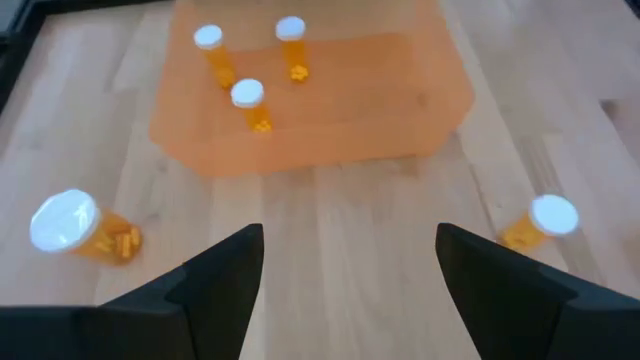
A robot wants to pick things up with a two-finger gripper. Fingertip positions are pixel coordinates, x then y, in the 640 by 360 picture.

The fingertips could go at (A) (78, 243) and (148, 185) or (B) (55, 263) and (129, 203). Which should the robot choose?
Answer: B

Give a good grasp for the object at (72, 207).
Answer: [[64, 274], [119, 196]]

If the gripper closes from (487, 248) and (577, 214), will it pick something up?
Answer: Yes

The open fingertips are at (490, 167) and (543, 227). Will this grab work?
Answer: No

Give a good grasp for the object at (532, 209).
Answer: [[506, 201], [557, 257]]

